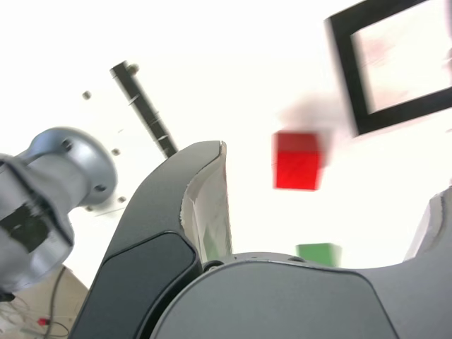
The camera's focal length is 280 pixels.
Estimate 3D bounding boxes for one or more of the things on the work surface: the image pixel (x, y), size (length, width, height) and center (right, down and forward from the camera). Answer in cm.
- red cube: [297, 155], [3.9, 3.9, 4.0], [6.4, -1.0, 25.6] cm

